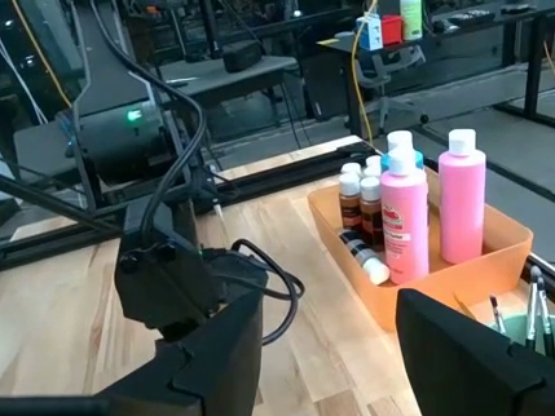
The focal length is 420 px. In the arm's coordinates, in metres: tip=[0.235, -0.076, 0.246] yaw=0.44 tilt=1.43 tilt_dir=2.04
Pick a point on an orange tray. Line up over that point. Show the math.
Orange tray: at (483, 277)
Spot straight below the gripper: below the picture
Error right in the picture ≈ 0.144 m
Error up in the picture ≈ 0.274 m
Picture right, in the arm's axes = (cos(yaw), sin(yaw)) = (cos(0.44), sin(0.44)) = (0.905, 0.426)
Picture up, in the arm's axes = (-sin(yaw), cos(yaw)) = (-0.426, 0.905)
Move = error right × picture right + error up × picture up = 0.144 × (0.905, 0.426) + 0.274 × (-0.426, 0.905) = (0.014, 0.309) m
Target = tip + move = (0.235, -0.076) + (0.014, 0.309) = (0.249, 0.233) m
Distance to move = √(0.014² + 0.309²) = 0.309 m
Already lined up (within 0.02 m)? 0.309 ≥ 0.02, so no
